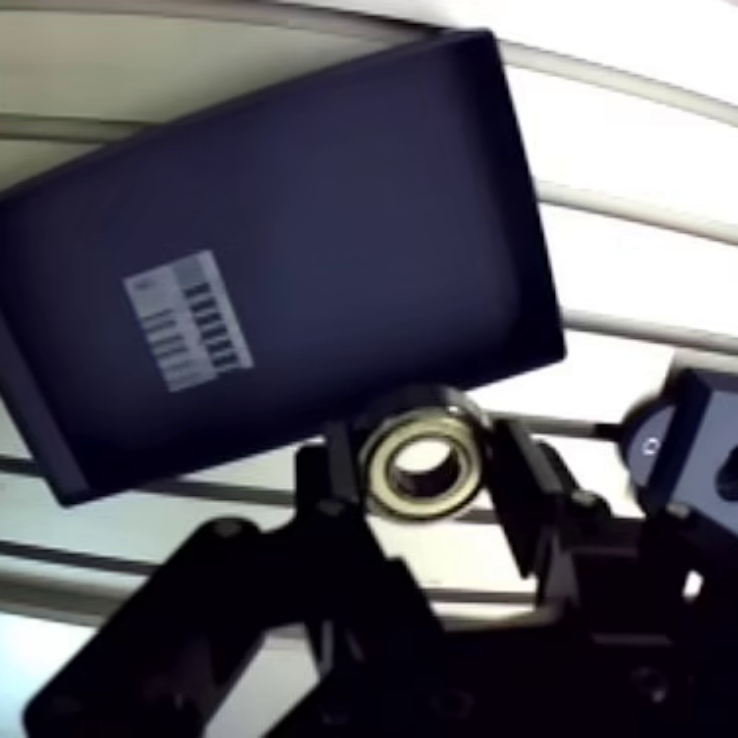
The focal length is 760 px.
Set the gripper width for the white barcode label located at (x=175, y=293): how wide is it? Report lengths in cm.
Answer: Approximately 3.5 cm.
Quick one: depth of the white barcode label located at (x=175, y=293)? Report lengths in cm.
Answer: Approximately 28.2 cm.
